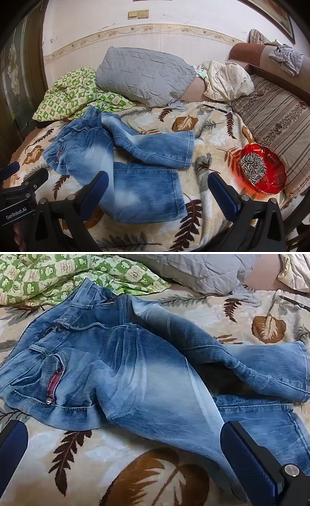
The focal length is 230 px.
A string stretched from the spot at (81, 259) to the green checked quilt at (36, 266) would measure 121 millimetres.
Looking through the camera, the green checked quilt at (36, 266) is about 465 millimetres away.
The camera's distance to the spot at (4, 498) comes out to 199 millimetres.
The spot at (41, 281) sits 464 millimetres from the camera.
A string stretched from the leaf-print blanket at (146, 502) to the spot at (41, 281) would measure 519 millimetres.
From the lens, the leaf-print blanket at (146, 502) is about 229 millimetres away.
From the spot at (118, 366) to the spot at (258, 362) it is 219 millimetres.
